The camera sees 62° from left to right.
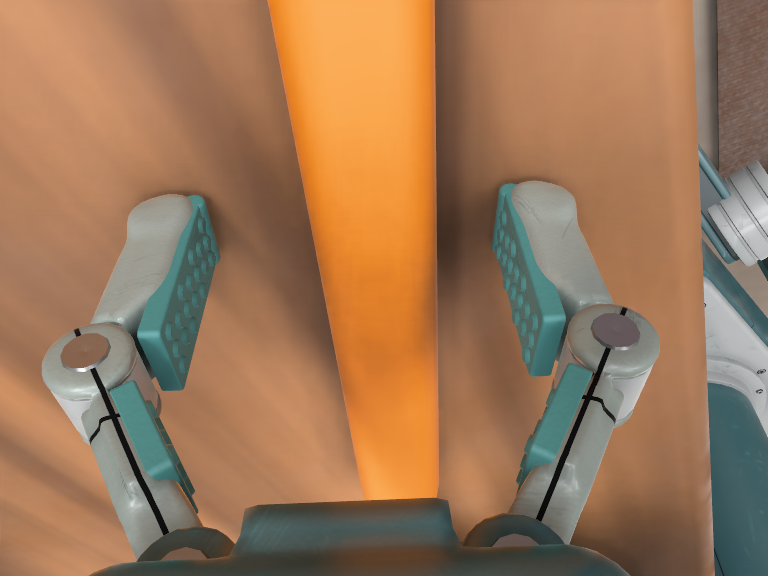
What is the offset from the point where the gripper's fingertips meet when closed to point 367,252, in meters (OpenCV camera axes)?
(0.003, 0.003, -0.014)

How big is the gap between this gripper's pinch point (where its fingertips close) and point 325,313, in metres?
0.03

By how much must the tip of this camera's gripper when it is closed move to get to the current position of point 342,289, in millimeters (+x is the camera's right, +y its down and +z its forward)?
(-2, 9, -6)

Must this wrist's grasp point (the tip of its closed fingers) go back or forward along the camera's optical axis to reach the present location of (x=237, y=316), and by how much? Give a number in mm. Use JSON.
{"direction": "forward", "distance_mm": 23}

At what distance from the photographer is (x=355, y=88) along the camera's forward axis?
0.279 ft

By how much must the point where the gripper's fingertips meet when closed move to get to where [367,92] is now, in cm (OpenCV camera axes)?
(0.3, -1.7, -3.4)

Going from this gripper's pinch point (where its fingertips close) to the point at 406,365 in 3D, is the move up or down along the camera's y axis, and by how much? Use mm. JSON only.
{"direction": "down", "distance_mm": 25}

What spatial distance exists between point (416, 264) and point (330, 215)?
18 millimetres

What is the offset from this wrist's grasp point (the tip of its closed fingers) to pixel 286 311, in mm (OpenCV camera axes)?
(-16, 14, 22)

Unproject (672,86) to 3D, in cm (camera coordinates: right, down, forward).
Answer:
(4.8, -3.4, 10.7)

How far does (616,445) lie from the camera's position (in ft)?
0.62

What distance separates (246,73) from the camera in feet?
0.34

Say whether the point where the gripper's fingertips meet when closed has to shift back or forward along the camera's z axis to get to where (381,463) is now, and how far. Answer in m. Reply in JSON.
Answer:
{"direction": "forward", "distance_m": 0.036}

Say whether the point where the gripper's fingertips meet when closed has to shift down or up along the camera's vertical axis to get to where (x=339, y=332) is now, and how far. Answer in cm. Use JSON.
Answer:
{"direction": "down", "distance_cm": 1.8}

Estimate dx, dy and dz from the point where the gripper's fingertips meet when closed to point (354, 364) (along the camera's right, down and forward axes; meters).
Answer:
(0.000, 0.024, 0.009)

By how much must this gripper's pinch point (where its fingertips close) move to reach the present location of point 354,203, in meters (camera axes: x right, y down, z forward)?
(0.001, -0.004, -0.021)

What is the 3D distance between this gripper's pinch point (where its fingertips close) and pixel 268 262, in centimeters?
2.2

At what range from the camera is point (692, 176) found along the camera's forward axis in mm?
122

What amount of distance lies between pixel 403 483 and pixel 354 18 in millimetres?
119

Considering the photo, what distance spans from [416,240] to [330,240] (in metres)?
0.01
